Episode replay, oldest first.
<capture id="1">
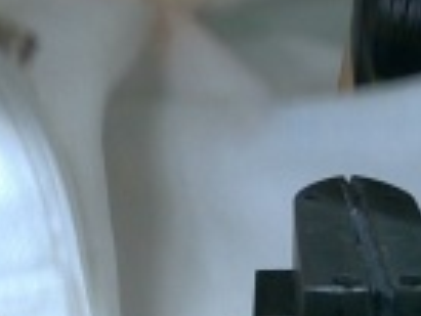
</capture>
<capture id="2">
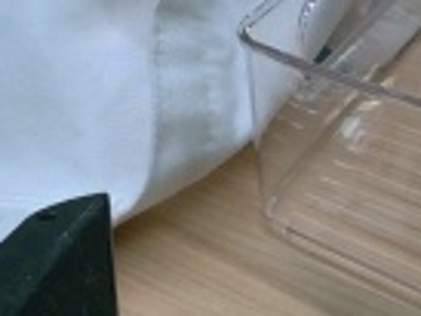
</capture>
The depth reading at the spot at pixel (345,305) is 20.8 centimeters.
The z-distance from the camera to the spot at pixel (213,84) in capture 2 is 22.7 centimeters.
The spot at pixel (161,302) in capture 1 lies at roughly 18.8 centimeters from the camera.
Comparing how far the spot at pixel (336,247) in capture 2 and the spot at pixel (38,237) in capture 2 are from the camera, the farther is the spot at pixel (336,247) in capture 2.
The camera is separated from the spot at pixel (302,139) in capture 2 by 22.5 centimeters.
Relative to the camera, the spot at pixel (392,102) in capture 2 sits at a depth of 16.5 centimeters.
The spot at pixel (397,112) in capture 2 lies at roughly 16.7 centimeters from the camera.
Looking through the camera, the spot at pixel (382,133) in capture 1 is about 19.2 centimeters away.
